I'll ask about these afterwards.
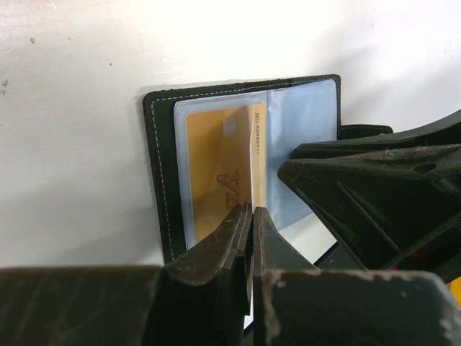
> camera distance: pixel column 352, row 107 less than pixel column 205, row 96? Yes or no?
no
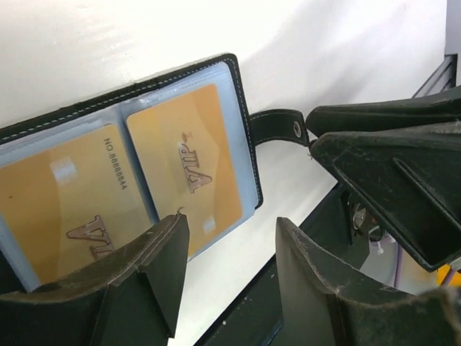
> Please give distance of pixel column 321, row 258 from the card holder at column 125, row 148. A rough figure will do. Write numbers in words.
one hundred three millimetres
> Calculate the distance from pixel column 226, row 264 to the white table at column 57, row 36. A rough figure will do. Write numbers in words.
one hundred sixty-five millimetres
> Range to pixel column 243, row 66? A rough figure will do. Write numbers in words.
two hundred thirteen millimetres
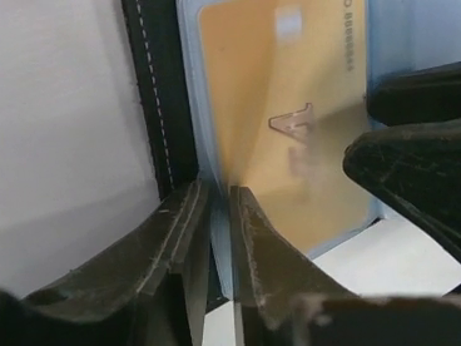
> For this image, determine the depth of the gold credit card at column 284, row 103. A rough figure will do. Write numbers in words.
one hundred fifty-two millimetres
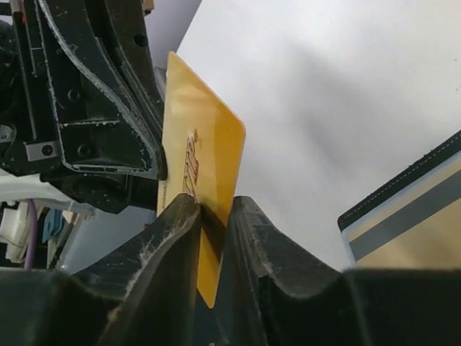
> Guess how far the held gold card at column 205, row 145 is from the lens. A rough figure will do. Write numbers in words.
one hundred thirty-three millimetres
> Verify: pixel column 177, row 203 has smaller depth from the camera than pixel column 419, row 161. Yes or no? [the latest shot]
yes
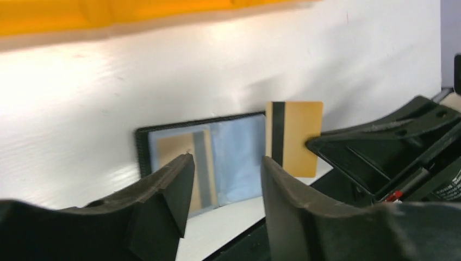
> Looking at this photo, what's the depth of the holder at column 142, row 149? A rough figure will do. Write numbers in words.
two hundred twenty millimetres
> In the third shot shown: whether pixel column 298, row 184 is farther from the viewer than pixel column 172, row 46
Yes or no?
yes
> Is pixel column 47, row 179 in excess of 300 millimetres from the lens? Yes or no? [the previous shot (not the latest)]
yes
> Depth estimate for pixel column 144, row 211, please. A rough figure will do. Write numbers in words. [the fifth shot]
seventy-six millimetres
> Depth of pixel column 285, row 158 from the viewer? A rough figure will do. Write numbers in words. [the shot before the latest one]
three hundred fifty-two millimetres
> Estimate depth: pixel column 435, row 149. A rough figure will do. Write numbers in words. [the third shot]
one hundred twenty-eight millimetres
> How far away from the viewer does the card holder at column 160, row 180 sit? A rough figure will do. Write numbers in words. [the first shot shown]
one hundred fifty-three millimetres
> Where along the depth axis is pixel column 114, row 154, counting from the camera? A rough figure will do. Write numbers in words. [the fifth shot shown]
two hundred ten millimetres
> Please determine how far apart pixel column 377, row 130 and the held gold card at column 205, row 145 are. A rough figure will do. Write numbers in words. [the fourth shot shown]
one hundred eighty millimetres
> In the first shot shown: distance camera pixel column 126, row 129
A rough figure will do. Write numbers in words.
one hundred forty-one millimetres
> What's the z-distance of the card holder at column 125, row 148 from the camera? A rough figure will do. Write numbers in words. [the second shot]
one hundred fifty-eight millimetres
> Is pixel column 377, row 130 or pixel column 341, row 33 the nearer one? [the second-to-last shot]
pixel column 377, row 130
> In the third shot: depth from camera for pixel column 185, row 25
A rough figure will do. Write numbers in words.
one hundred thirty millimetres
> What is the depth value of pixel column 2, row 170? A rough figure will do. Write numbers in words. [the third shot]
one hundred twenty-six millimetres
